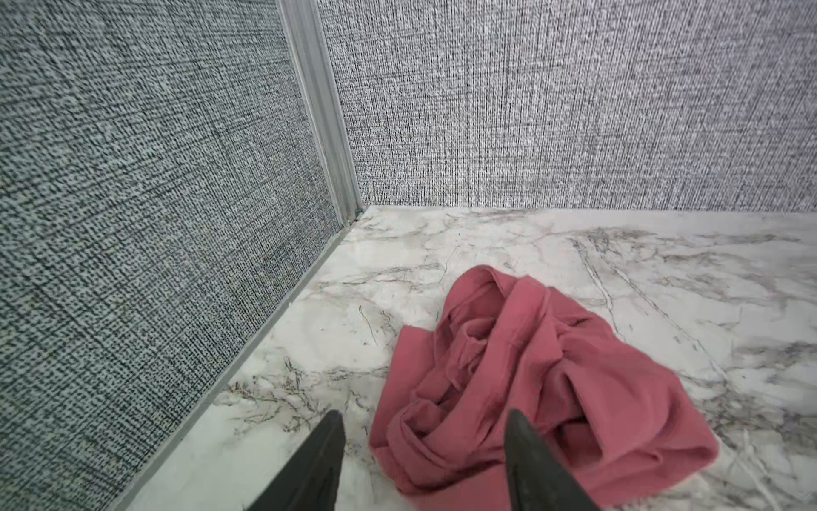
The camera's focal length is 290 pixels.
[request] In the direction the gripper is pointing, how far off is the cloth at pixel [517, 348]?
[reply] Roughly 9 cm.
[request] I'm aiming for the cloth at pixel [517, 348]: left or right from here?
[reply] Pretty sure it's right.
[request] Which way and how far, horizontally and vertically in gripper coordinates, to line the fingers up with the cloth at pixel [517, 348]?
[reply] It's 7 cm right and 5 cm down.
